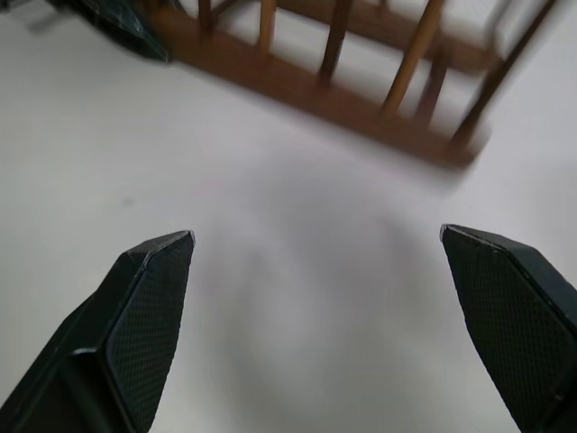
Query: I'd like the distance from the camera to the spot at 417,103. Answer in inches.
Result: 8.4 inches
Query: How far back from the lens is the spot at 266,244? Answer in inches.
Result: 6.4 inches
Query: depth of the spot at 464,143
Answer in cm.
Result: 18.6 centimetres
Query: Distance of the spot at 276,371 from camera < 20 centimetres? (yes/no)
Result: Yes
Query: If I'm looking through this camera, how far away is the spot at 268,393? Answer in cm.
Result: 12.6 centimetres
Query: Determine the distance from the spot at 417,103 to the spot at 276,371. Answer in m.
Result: 0.172 metres
